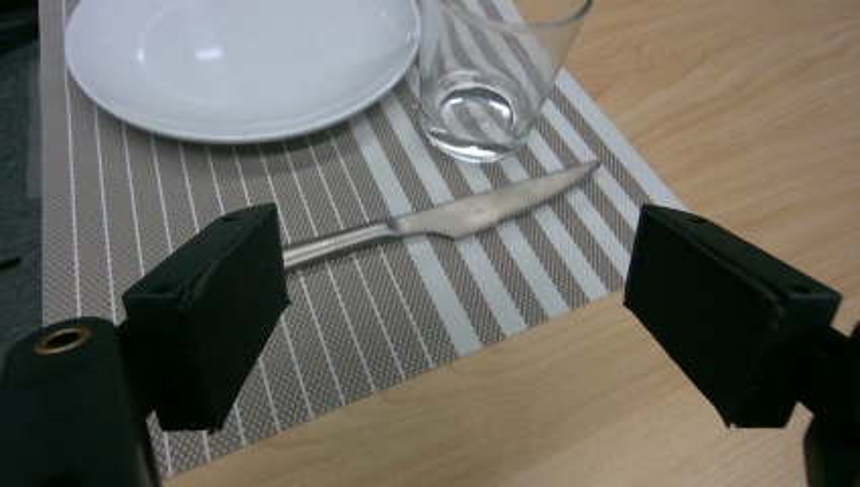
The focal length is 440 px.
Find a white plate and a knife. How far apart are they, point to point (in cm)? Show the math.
White plate: at (209, 70), depth ≈ 26.3 cm
Knife: at (457, 218), depth ≈ 21.8 cm
Offset in the image plane ≈ 17.2 cm
Depth offset = 26.3 − 21.8 = 4.5 cm
Straight-line distance = √(offset in the image plane² + depth offset²) = √(17.2² + 4.5²) = 17.8 cm
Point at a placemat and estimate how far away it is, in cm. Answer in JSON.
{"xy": [412, 301], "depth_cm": 19.8}
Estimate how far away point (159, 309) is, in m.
0.07
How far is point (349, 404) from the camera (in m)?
0.17
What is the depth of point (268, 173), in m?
0.23
